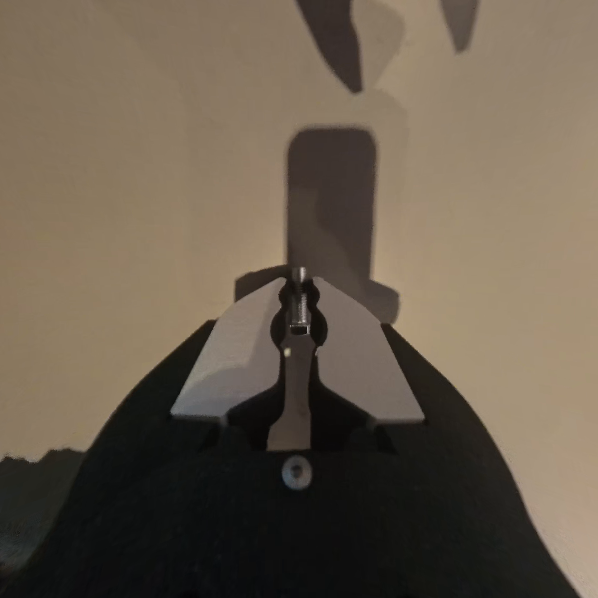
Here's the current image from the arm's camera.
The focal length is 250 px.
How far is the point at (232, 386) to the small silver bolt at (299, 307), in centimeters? 7.2 centimeters or so.
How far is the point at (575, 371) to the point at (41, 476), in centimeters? 35.6 centimeters or so.
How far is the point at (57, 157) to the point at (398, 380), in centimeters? 21.7 centimeters or so.
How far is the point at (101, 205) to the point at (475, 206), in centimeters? 21.2 centimeters or so.
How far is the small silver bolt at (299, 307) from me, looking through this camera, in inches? The depth is 5.4 inches.
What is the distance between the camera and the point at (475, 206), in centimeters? Approximately 13.1 centimeters.
